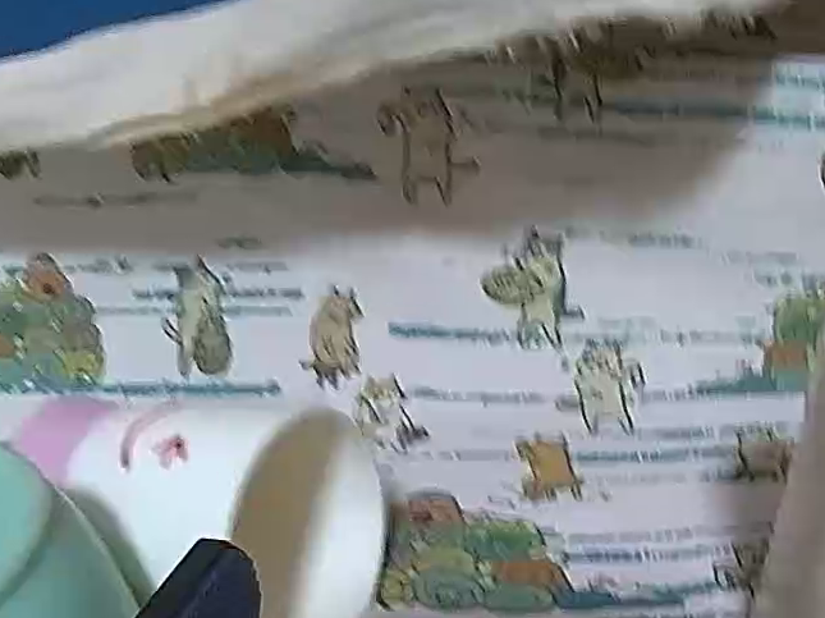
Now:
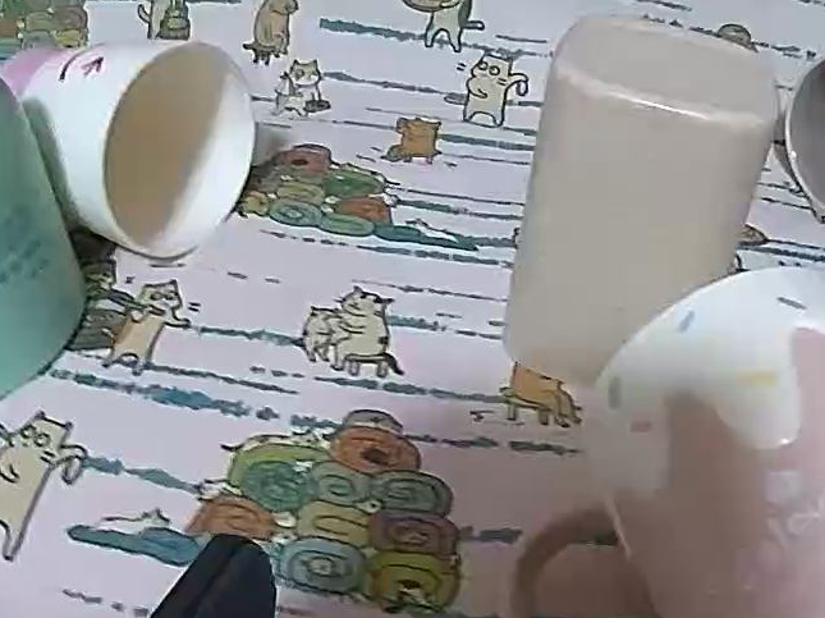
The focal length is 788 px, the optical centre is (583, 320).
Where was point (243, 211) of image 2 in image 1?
[385, 601]
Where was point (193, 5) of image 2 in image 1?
[232, 318]
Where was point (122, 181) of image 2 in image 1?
hidden
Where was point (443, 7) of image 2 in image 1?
[534, 296]
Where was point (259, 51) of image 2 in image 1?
[321, 370]
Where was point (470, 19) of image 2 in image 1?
[566, 307]
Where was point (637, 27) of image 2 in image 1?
out of view
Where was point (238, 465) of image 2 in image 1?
out of view
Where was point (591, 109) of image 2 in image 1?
out of view
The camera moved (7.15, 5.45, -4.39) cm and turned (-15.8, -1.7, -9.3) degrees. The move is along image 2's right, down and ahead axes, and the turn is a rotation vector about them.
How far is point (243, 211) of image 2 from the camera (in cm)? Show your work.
In image 1: (385, 601)
Lens distortion: too large to triangulate
Depth ≈ 29.0 cm
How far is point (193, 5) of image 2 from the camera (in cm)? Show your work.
In image 1: (232, 318)
Lens distortion: too large to triangulate
Depth ≈ 36.7 cm
